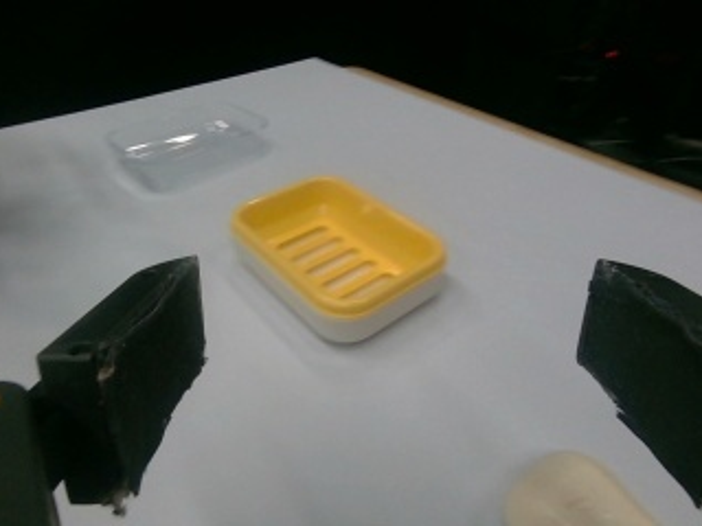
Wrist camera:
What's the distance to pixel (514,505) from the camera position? Pixel (514,505) lies at roughly 19.4 cm from the camera.
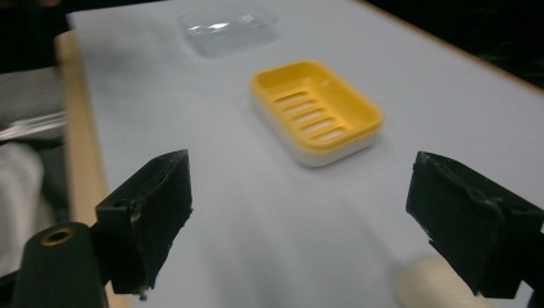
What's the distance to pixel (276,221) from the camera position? Pixel (276,221) lies at roughly 22.5 cm from the camera.
